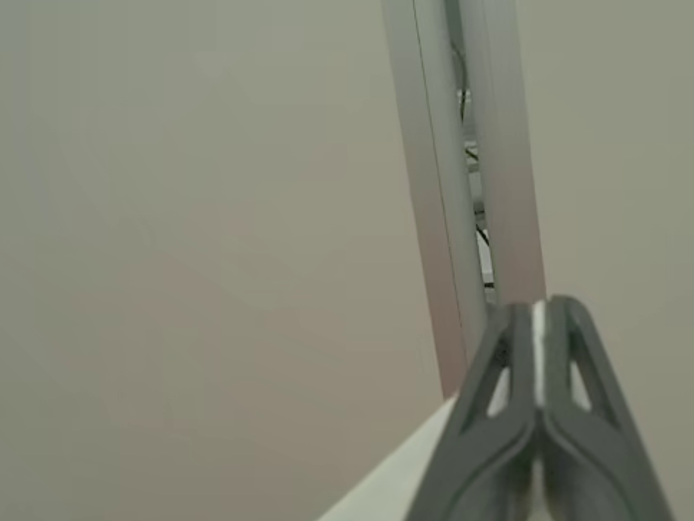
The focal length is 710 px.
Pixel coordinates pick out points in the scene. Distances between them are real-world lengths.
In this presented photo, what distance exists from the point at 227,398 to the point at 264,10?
0.248 metres

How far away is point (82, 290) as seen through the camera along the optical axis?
0.519 m

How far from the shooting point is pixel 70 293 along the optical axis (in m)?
0.522

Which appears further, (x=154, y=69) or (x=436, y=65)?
(x=154, y=69)

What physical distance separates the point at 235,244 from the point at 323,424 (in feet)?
0.425

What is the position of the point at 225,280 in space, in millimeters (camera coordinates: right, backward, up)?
(-74, -488, -13)

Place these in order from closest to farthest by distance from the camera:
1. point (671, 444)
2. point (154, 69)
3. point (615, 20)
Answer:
1. point (615, 20)
2. point (671, 444)
3. point (154, 69)

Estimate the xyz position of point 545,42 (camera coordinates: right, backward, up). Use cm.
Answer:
(11.3, -40.0, 12.8)

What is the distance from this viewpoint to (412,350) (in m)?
0.460

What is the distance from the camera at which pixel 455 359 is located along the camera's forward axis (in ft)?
1.492

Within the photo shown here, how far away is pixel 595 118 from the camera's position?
1.306 feet

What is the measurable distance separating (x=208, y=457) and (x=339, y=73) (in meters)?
0.271

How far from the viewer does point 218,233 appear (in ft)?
1.583

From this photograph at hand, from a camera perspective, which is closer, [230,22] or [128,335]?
[230,22]

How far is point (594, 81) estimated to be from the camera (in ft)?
1.294

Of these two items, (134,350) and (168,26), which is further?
(134,350)

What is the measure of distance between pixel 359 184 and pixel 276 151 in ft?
0.179

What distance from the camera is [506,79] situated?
16.34 inches

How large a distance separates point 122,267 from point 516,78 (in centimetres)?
28.0

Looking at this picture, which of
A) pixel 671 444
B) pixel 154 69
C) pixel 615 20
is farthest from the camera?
pixel 154 69

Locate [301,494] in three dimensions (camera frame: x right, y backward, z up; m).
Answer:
(-0.029, -0.504, -0.158)

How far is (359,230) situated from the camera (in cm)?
45.5

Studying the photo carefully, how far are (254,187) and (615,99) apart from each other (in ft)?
0.748
